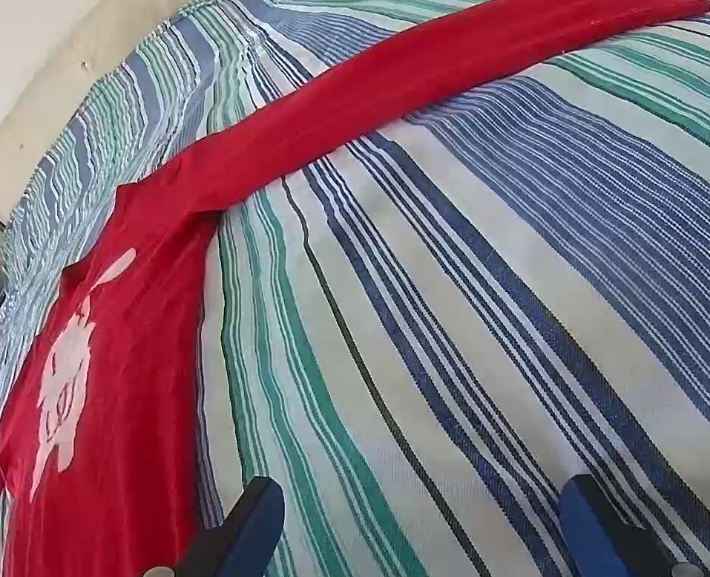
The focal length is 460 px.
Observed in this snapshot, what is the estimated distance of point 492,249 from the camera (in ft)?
0.478

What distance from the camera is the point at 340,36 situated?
1.233 feet

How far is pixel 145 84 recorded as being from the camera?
4.117 ft

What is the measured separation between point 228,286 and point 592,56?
0.707 feet

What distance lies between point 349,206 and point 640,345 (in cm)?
14.2

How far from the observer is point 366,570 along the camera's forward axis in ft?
0.357

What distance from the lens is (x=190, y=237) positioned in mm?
307

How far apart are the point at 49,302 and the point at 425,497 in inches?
27.96

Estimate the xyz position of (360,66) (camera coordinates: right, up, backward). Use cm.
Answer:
(-0.1, 15.2, -28.5)

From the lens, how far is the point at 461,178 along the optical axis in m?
0.173

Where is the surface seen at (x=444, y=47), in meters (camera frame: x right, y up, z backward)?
(0.047, 0.145, -0.240)

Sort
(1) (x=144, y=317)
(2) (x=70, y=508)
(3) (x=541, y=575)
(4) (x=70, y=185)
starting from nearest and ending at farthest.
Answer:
(3) (x=541, y=575) → (2) (x=70, y=508) → (1) (x=144, y=317) → (4) (x=70, y=185)

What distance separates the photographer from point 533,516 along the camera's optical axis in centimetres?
9.3

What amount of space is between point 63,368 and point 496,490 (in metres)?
0.403

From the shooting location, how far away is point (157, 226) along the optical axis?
35.7 centimetres

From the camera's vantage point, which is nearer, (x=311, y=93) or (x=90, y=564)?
(x=90, y=564)

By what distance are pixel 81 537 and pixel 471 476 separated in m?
0.219

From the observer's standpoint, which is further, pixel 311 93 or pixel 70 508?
pixel 311 93

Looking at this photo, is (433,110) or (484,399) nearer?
(484,399)

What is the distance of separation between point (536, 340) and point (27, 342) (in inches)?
30.16

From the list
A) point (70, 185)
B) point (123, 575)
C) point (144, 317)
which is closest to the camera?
point (123, 575)

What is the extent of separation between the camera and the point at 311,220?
0.222 metres

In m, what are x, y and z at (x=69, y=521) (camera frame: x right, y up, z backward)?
(-0.177, -0.126, -0.206)
